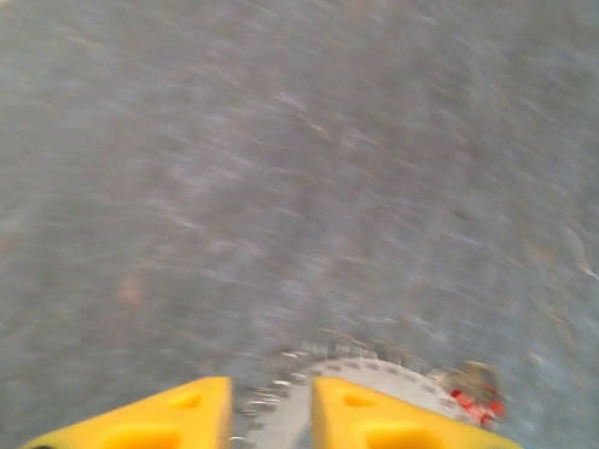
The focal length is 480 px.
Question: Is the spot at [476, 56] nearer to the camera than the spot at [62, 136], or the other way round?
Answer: the spot at [62, 136]

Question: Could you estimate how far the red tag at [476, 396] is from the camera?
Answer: ~28.7 cm

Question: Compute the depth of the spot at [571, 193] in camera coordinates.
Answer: ~37.7 cm

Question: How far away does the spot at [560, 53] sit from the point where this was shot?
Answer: ~47.1 cm

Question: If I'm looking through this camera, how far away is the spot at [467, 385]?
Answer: ~29.0 cm

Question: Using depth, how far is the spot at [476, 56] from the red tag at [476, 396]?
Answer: ~31.8 cm

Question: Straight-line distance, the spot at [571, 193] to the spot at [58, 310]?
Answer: ~37.9 cm

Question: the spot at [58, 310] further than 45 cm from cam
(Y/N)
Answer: N

